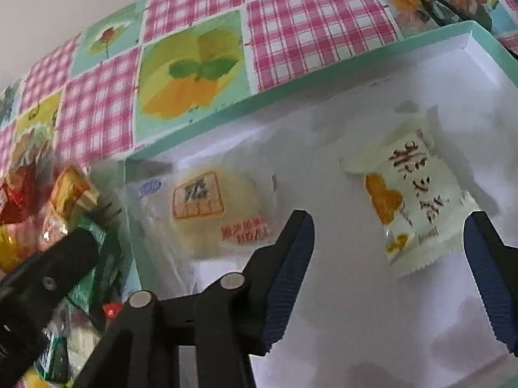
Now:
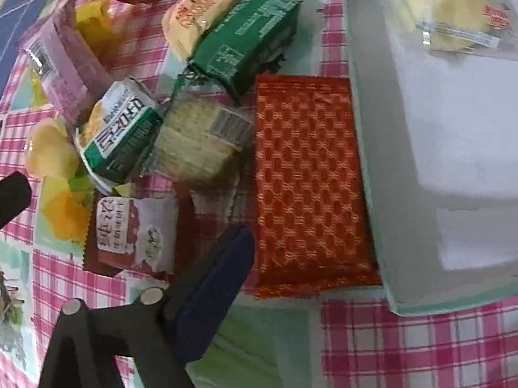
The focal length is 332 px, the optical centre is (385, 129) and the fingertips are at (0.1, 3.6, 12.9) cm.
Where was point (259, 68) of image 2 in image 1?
[105, 296]
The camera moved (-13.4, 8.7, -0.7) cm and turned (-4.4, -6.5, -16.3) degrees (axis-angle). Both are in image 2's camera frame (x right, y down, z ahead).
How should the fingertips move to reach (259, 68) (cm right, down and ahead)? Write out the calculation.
Same point in image 1: (105, 296)
Lens distortion: too large to triangulate
Depth ~ 19.4 cm
Right of the camera ~ -7.9 cm
Down from the camera ~ -3.8 cm
Offset = (right, down, depth) - fingertips = (-7.9, -3.8, 19.4) - (0.1, 3.6, 12.9) = (-8.0, -7.4, 6.5) cm
Between the fingers? no
